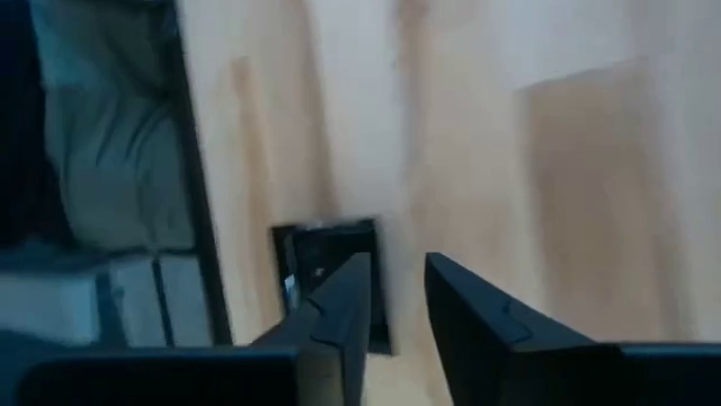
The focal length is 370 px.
[request] Could you estimate how far the surface at (587, 222) is from the camera in centimetres?
[reply] Approximately 13.5 cm
[request] Find the distance between the surface at (219, 165) and the camera. Measure in centimetres.
[reply] Approximately 22.0 cm
[request] Please tell me the depth of the surface at (562, 341) as seen from the camera. Measure in centimetres.
[reply] Approximately 5.8 cm
[request] Depth of the surface at (531, 270) from the viewer in centimetres?
[reply] Approximately 14.7 cm
[request] camera to the surface at (390, 210) distance pls
Measure in centimetres.
[reply] Approximately 17.2 cm
[request] If I'm looking through this camera, how far away is the surface at (246, 139) in centimetres?
[reply] Approximately 20.7 cm
[request] please estimate depth for the surface at (555, 27)
Measure in centimetres.
[reply] Approximately 13.0 cm
[request] distance from the surface at (555, 27) to the surface at (390, 210) in centimetres?
[reply] Approximately 9.7 cm
